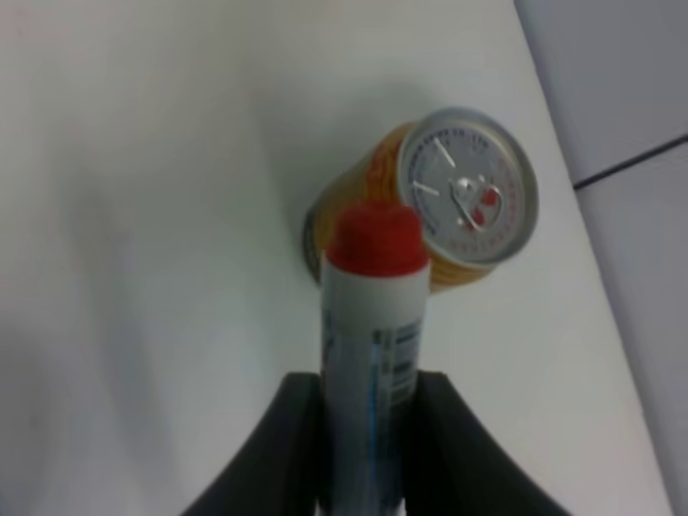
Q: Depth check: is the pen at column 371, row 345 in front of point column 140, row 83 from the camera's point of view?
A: Yes.
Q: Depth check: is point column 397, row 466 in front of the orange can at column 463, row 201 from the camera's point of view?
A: Yes.
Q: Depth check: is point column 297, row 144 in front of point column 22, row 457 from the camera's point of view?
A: No.
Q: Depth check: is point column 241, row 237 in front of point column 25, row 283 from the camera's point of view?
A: No.
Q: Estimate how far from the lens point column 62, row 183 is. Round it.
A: 0.25 m.
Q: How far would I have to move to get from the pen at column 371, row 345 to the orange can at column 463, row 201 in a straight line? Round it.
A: 0.15 m.
